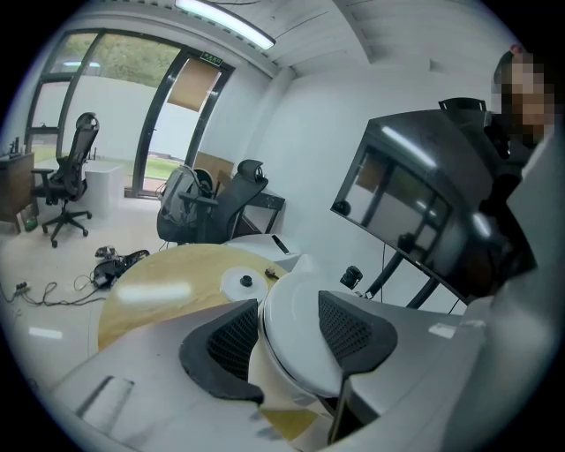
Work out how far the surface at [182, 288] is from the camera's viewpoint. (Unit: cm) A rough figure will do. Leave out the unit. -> 27
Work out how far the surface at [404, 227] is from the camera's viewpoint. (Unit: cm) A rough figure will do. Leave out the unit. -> 43
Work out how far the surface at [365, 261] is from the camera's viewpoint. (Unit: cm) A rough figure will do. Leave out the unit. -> 88
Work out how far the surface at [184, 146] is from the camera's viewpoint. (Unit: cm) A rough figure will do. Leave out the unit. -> 169
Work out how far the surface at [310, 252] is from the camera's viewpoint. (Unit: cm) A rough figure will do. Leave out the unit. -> 122
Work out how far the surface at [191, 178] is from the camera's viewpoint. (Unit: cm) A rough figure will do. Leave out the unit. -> 71
